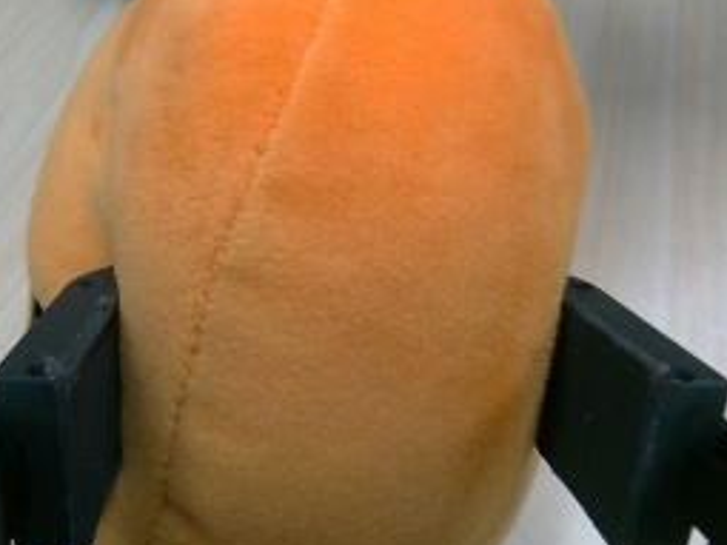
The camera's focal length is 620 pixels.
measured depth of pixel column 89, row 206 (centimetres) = 9
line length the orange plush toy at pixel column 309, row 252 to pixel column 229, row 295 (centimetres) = 1
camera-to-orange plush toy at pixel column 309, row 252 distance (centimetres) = 7
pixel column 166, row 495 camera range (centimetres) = 7
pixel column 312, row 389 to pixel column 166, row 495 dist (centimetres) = 2
